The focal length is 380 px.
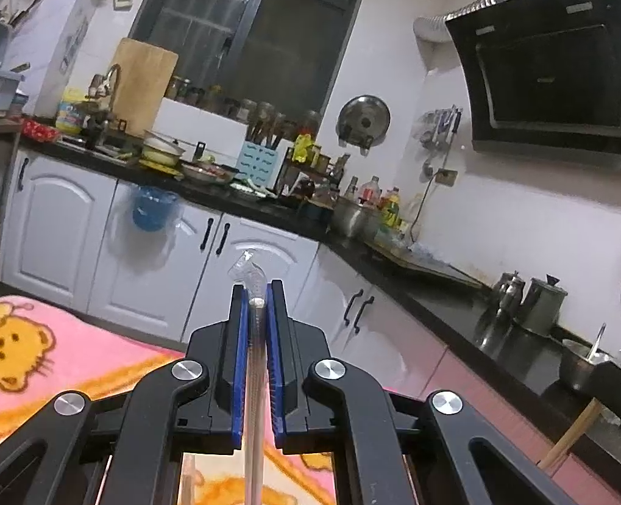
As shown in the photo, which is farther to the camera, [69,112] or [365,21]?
[365,21]

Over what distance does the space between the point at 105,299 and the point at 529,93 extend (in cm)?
180.0

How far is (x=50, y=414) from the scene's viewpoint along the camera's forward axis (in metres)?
0.057

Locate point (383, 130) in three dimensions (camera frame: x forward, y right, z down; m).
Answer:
(1.986, 0.420, -0.663)

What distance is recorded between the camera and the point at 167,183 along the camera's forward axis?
125.2 centimetres

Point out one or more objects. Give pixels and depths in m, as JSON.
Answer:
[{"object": "pink bear-print blanket", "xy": [8, 382], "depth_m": 0.340}]

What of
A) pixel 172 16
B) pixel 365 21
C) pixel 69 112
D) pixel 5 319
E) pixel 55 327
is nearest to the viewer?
pixel 5 319

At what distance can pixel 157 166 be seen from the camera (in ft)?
4.559

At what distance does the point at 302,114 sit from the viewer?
1.956 m

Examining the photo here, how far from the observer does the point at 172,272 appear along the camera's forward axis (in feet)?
4.495

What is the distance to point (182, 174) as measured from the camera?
1.443m

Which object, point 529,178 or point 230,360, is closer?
point 230,360

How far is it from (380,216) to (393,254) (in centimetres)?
41.7

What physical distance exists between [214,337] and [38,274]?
1.520 m

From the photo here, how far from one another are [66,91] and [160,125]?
1.753 feet

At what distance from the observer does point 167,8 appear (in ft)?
5.413

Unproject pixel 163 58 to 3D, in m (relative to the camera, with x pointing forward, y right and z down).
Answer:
(1.570, -0.705, -0.954)

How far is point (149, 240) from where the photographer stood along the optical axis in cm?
130.3
